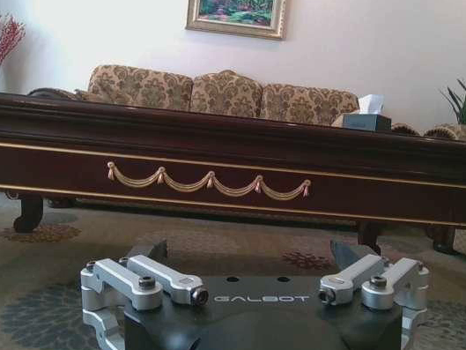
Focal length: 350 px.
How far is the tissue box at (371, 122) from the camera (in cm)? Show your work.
Physical size ≈ 14.8 cm
Opposite edges: (343, 122), (390, 122)
Apparent size = 390 − 343 = 47 px
Depth = focal length × physical size ÷ apparent size = 350 × 14.8 ÷ 47 = 110.2 cm
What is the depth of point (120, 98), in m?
2.100
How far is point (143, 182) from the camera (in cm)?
76.3
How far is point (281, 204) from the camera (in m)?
0.789
